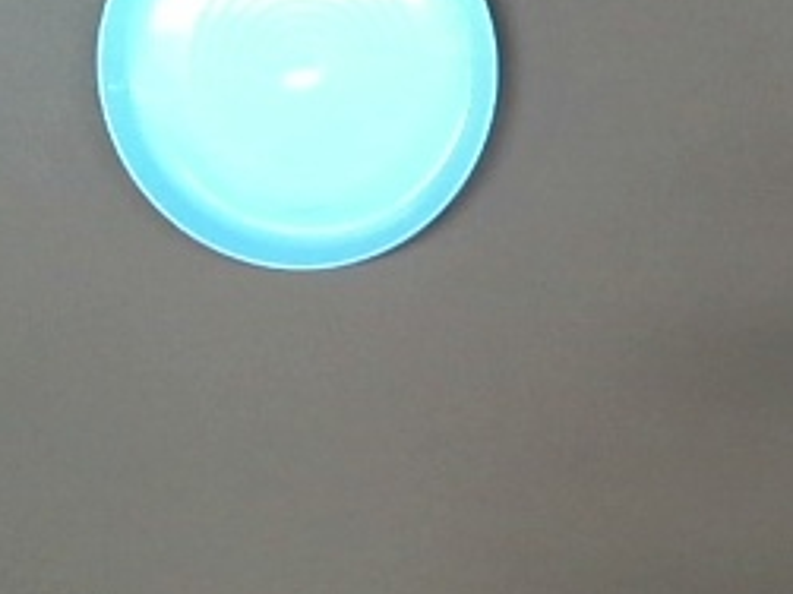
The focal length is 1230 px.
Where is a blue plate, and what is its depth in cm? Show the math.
Location: (298, 67)
Endpoints: (96, 67), (497, 67)
Size in pixels = 497 - 96 = 401 px
Real size ≈ 18.8 cm
Distance from the camera = focal length × real size / size in pixels = 1230 × 18.8 / 401 = 57.7 cm
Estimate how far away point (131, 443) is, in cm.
60.9
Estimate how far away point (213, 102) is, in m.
0.58
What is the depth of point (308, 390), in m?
0.60
